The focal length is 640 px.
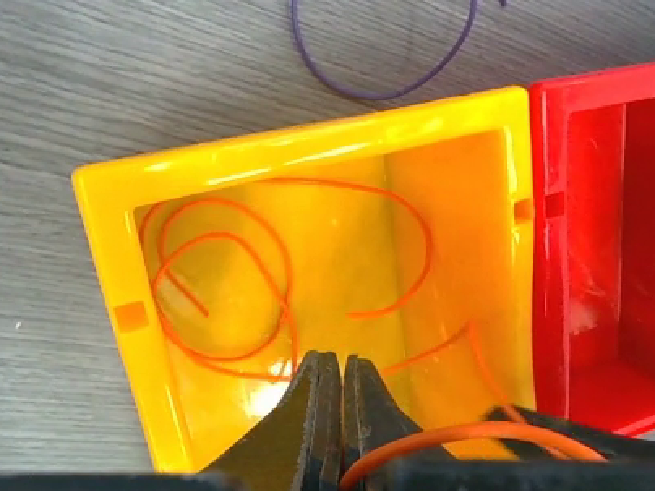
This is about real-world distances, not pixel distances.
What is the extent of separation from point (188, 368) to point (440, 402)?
9.8 cm

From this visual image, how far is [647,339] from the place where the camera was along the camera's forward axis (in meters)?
0.296

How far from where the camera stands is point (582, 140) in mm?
276

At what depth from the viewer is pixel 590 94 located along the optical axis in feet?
0.586

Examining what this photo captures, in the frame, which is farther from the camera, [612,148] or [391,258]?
[612,148]

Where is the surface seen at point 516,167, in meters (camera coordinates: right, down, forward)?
(0.053, -0.022, 0.178)

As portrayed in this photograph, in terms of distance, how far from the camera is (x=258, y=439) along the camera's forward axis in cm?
9.3

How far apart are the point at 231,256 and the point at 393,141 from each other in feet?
0.298

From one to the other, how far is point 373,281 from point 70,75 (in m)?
0.130

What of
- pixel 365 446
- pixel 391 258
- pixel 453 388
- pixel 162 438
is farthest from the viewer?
pixel 391 258

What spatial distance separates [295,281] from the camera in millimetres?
244

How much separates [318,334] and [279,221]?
0.049m

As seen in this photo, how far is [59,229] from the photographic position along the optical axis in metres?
0.213

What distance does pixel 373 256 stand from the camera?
25.3cm

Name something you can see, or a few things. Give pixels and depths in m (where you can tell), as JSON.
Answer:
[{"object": "yellow bin", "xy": [107, 229], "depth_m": 0.142}, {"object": "purple cable", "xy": [376, 91]}, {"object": "orange cable", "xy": [454, 433]}]

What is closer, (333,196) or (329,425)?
(329,425)

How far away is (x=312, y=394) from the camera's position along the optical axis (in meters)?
0.114

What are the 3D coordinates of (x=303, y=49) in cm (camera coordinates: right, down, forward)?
(-0.8, -6.7, 22.6)
